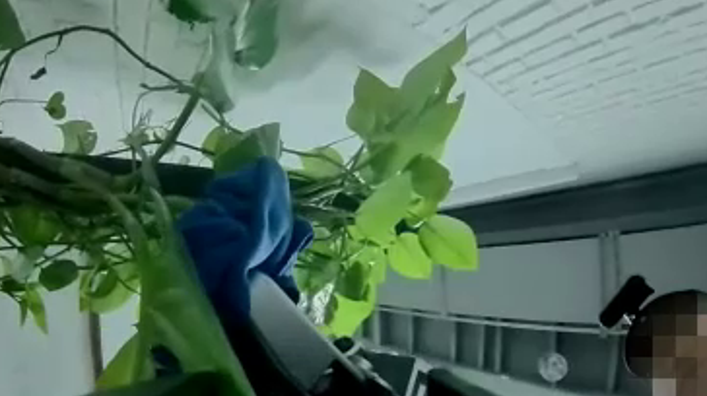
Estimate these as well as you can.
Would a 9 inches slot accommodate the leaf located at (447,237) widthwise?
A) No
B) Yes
B
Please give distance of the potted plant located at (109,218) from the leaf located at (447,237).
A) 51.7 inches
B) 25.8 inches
B
